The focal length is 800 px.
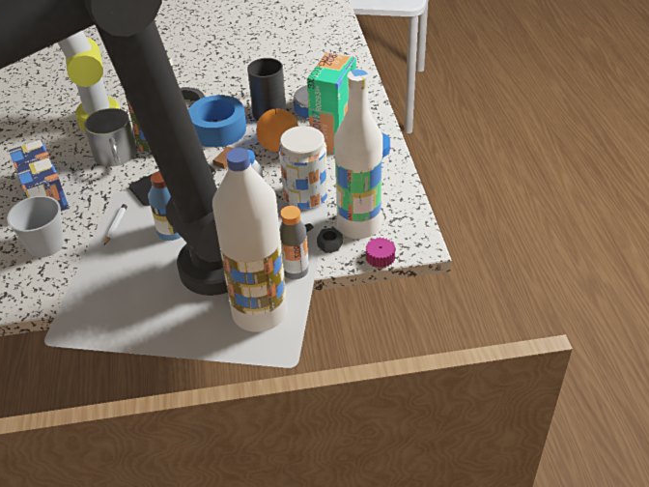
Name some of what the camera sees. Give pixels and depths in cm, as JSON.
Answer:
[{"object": "pencil", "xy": [115, 223], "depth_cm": 141.0}, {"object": "bottle", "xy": [250, 245], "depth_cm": 110.6}, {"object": "mug", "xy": [266, 86], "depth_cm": 156.2}, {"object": "gear", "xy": [380, 252], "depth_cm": 131.7}]

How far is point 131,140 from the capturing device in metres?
1.540

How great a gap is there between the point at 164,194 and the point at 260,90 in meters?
0.356

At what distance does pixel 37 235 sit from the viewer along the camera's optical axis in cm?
132.0

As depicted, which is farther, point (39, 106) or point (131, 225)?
point (39, 106)

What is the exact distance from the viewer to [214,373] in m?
2.045

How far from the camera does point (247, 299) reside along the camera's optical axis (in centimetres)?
118.4

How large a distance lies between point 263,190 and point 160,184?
300 millimetres

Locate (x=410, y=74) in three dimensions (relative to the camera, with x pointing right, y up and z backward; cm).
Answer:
(27.3, 53.4, -256.9)

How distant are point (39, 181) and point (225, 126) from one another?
1.193 ft

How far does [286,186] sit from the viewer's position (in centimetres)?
140.9

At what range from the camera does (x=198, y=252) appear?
1.212 m

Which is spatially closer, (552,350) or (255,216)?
(552,350)

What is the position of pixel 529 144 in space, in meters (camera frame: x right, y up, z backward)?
(0.668, 0.323, -2.662)

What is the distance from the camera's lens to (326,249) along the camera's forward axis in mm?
1348

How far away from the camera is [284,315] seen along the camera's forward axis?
125.0 cm

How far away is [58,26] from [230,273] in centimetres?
42.7

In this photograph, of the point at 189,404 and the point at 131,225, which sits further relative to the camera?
the point at 131,225
